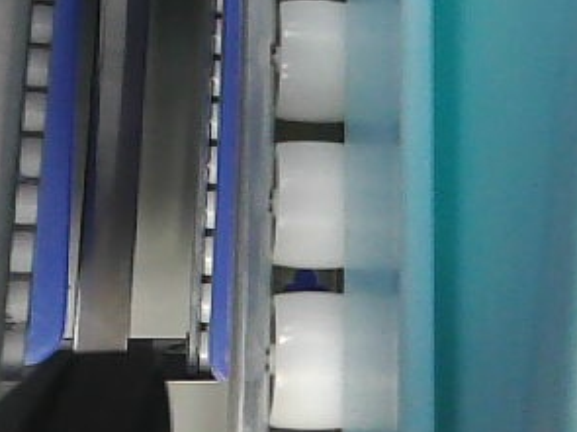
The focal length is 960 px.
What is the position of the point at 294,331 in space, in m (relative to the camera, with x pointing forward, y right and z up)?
(0.219, 0.001, -0.026)

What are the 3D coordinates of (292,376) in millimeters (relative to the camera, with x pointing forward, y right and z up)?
(219, 1, -35)

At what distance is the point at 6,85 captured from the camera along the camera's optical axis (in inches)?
8.26

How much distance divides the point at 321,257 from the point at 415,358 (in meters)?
0.100

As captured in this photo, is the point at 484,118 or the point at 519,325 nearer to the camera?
the point at 519,325

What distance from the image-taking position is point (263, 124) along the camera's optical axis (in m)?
0.223

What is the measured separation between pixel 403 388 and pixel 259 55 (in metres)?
0.116

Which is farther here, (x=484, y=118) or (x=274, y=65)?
(x=274, y=65)

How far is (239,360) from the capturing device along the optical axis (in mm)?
218

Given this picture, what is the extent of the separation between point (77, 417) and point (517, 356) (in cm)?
4.2

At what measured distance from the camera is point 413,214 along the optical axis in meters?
0.131

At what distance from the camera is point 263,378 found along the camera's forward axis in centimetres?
21.9

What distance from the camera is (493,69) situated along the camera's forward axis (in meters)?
0.117

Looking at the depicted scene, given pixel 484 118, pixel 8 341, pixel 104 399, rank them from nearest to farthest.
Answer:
pixel 104 399
pixel 484 118
pixel 8 341

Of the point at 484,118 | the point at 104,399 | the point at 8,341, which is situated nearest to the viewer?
the point at 104,399

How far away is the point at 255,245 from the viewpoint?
0.219m

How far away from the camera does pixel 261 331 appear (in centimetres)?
21.8

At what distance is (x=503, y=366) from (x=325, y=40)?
5.44 inches

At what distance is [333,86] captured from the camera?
0.225 meters

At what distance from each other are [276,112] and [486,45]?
0.107 meters

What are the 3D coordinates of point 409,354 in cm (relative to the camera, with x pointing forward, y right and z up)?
(12.5, 1.5, -1.8)

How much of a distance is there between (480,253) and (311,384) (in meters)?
0.112
